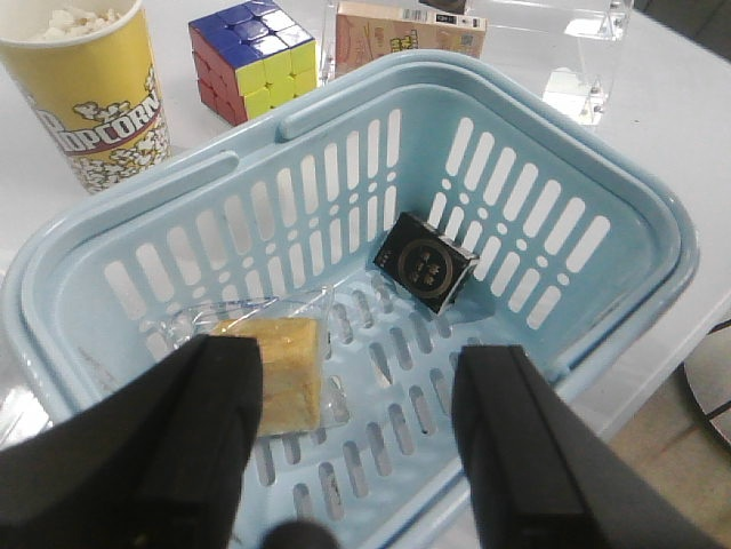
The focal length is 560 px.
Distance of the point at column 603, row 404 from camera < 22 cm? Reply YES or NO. NO
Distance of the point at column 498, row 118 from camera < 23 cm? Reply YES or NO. NO
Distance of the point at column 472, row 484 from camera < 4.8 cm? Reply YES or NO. NO
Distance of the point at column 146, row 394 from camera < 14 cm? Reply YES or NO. YES
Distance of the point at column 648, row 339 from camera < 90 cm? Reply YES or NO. YES
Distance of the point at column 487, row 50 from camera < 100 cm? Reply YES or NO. YES
